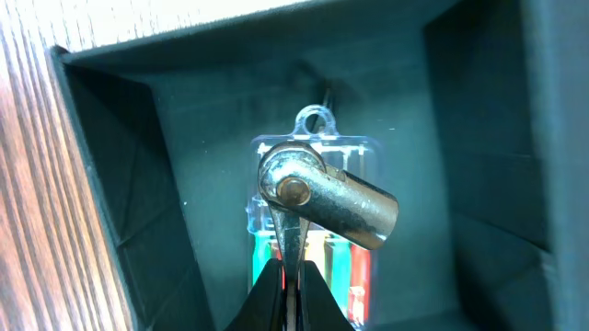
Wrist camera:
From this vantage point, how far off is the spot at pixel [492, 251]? about 15.6 centimeters
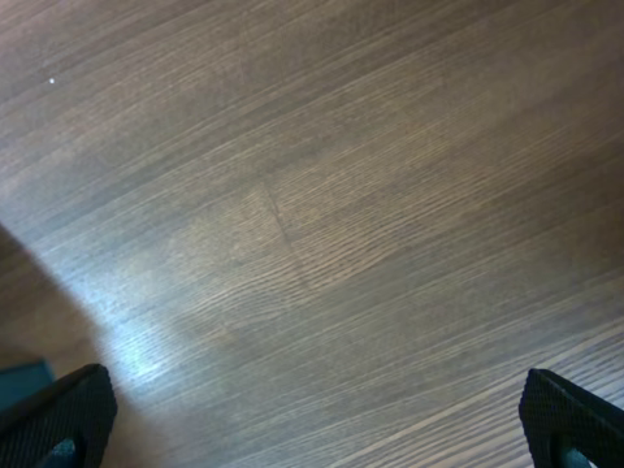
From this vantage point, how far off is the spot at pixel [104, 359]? about 35.1 centimeters
